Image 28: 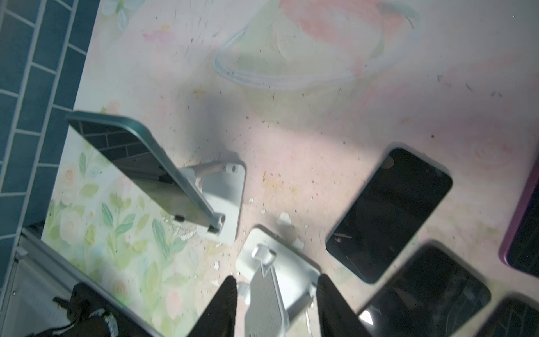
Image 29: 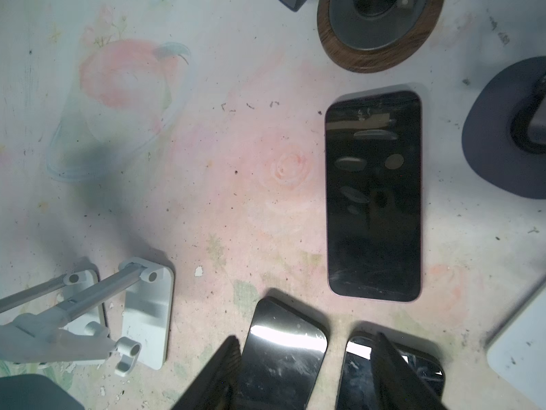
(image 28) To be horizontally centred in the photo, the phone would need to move left.
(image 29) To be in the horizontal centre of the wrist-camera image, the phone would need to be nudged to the left.
